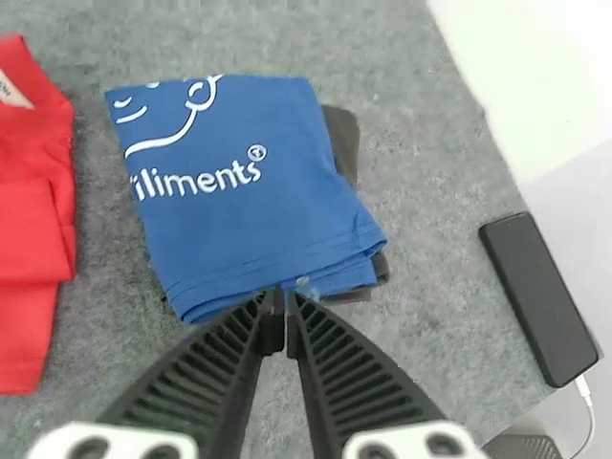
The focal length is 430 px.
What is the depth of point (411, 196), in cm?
40.7
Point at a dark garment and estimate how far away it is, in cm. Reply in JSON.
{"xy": [344, 135], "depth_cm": 34.6}
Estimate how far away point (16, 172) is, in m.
0.239
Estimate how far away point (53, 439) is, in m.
0.069
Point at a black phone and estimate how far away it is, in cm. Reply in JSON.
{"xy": [539, 297], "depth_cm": 42.5}
